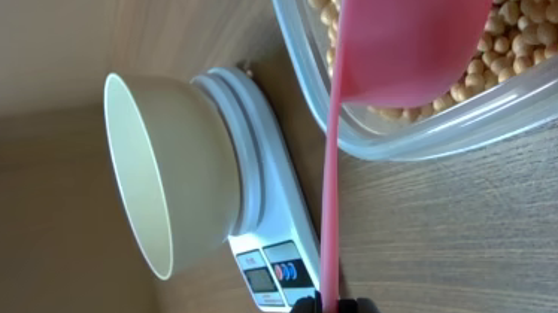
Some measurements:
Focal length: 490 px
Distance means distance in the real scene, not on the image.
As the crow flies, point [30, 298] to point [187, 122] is 88.8 cm.
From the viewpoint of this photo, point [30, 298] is 105.5 cm away.
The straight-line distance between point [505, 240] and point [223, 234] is 22.3 cm.
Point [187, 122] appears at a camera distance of 34.9 cm.
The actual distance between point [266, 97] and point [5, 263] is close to 89.3 cm.
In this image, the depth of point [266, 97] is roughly 39.3 cm.
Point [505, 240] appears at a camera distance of 21.1 cm.
